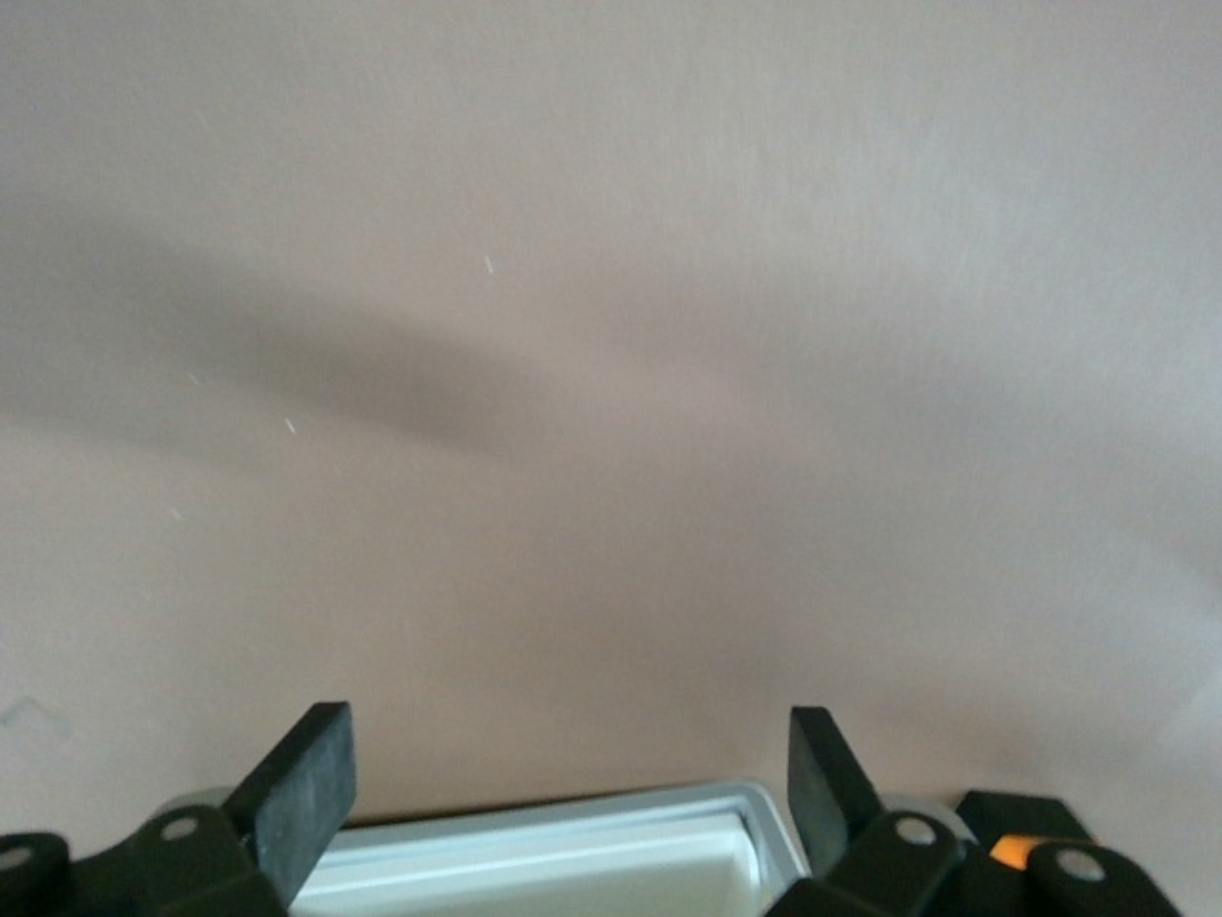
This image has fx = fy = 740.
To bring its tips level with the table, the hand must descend 0.15m.
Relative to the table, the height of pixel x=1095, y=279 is 0.00m.
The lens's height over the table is 0.27m.
